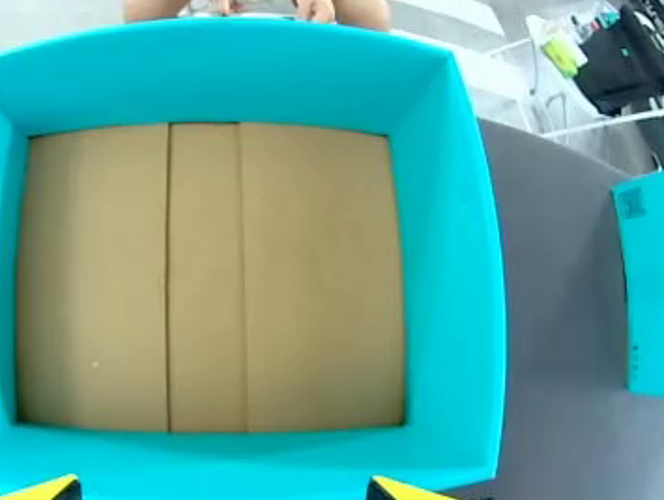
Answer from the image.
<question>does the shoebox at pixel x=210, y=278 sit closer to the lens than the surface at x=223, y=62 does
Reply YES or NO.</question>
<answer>NO</answer>
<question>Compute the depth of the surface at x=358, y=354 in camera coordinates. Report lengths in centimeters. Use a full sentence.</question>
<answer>From the look of it, the surface at x=358, y=354 is 34.1 centimetres from the camera.</answer>
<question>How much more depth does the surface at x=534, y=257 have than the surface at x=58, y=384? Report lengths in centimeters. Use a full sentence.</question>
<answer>Measured from the camera, the surface at x=534, y=257 sits behind the surface at x=58, y=384 by 16.6 centimetres.</answer>
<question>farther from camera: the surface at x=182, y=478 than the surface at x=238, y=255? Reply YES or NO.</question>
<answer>NO</answer>
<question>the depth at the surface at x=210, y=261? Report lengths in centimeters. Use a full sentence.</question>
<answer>Along the camera's viewing axis, the surface at x=210, y=261 is 32.2 centimetres out.</answer>
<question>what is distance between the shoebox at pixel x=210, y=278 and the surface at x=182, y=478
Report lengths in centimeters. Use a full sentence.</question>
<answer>The surface at x=182, y=478 lies at a distance from the shoebox at pixel x=210, y=278 of about 16.9 centimetres.</answer>
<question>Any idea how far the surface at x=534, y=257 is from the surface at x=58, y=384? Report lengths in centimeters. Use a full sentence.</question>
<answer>The surface at x=534, y=257 and the surface at x=58, y=384 sit about 51.3 centimetres from each other.</answer>
